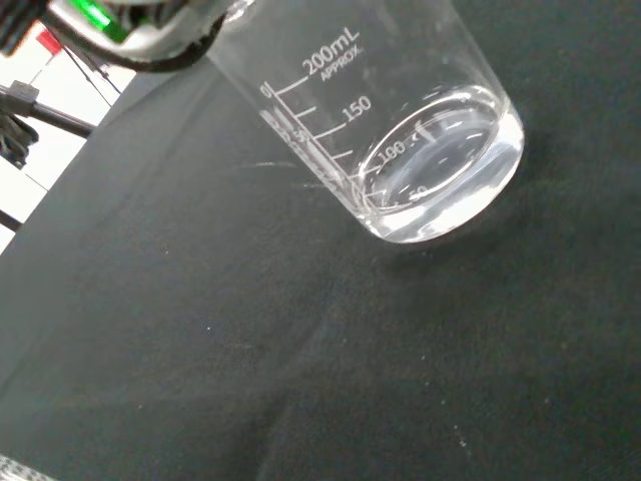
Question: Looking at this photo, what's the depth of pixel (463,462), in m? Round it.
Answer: 0.14 m.

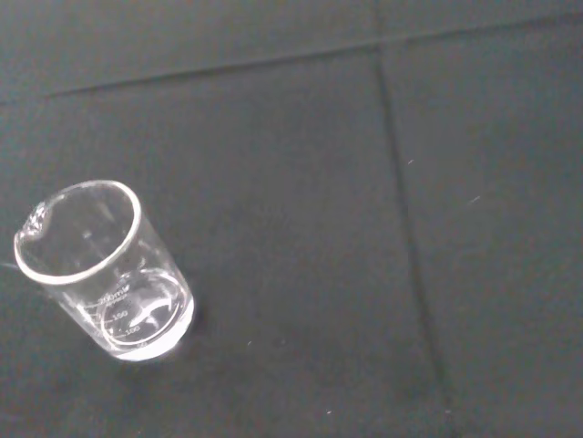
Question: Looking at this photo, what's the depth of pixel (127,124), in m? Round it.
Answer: 0.51 m.

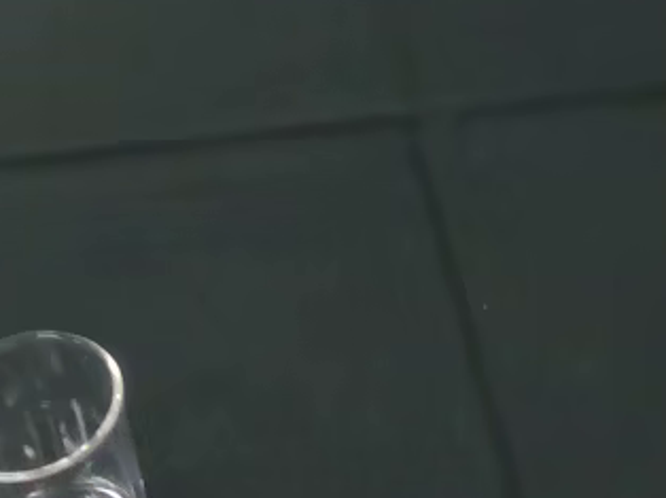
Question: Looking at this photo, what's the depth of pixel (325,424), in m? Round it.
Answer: 0.55 m.

